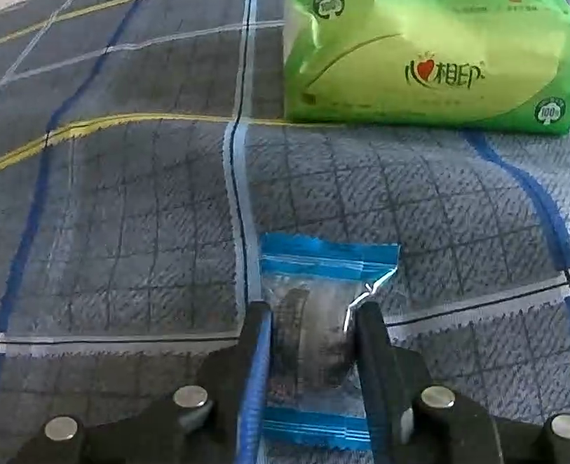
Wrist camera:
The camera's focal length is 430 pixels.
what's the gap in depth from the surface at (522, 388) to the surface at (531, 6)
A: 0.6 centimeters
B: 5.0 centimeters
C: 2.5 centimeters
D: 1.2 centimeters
C

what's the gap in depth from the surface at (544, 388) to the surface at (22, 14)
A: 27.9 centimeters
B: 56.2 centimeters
A

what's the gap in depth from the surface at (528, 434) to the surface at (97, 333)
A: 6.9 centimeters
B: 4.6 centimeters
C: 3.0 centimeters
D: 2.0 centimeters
A

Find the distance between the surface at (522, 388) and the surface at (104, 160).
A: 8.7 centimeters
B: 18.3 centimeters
B

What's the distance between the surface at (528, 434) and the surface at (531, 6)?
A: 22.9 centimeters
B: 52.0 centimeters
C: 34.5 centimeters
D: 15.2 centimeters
D

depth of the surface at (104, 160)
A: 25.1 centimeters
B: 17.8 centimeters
B

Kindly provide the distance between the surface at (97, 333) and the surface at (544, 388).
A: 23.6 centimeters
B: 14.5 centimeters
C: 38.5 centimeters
B

